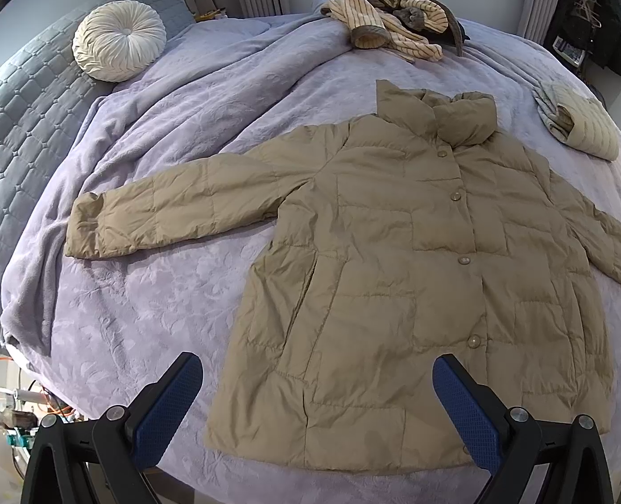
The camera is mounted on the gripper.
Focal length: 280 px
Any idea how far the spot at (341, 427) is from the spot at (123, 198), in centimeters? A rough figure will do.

That's roughly 46 centimeters.

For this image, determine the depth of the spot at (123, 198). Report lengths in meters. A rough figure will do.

Around 0.38 meters.

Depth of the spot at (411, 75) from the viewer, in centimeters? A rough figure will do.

That's 58 centimeters.

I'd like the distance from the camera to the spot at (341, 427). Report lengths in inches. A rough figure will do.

It's 9 inches away.

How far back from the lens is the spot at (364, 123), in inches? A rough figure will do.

It's 17 inches away.

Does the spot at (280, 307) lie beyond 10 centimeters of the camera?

yes

